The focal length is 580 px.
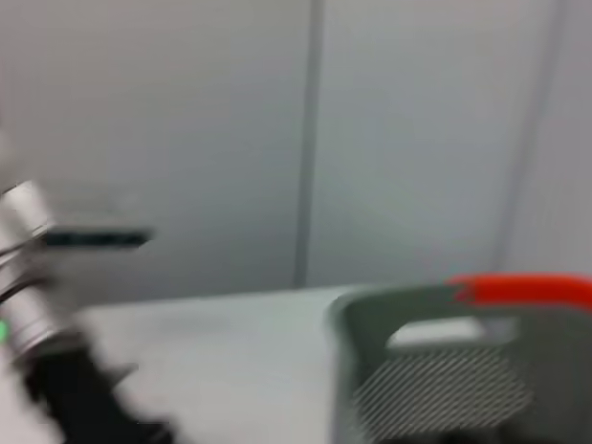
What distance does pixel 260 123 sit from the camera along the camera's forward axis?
73.2cm

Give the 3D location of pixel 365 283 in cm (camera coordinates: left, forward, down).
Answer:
(-10.4, 86.0, 9.2)

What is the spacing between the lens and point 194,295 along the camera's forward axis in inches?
32.84

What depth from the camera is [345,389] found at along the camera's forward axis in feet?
1.183

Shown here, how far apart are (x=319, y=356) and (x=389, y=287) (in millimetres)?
229

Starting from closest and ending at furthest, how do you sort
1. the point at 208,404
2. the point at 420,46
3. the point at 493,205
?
the point at 208,404 → the point at 420,46 → the point at 493,205

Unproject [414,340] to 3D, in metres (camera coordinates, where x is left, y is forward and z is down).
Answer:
(-0.139, 0.681, 0.139)

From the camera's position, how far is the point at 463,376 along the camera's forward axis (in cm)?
51.2

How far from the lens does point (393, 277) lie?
864 mm

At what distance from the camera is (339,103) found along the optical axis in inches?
28.71

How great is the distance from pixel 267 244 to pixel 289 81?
0.761ft

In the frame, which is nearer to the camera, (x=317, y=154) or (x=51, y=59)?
(x=51, y=59)

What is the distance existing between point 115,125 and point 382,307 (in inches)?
16.50

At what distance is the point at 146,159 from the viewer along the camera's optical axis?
72.6 cm

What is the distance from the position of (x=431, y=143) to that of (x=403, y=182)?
65 millimetres

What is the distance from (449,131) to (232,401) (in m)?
0.437

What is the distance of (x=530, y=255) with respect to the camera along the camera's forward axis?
0.790 meters

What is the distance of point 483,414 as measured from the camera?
53.6 centimetres

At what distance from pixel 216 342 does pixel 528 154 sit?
1.515ft

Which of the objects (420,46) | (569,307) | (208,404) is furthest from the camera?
(420,46)

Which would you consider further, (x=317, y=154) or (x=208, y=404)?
(x=317, y=154)

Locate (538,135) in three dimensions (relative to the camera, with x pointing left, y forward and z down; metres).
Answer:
(-0.306, 0.738, -0.109)
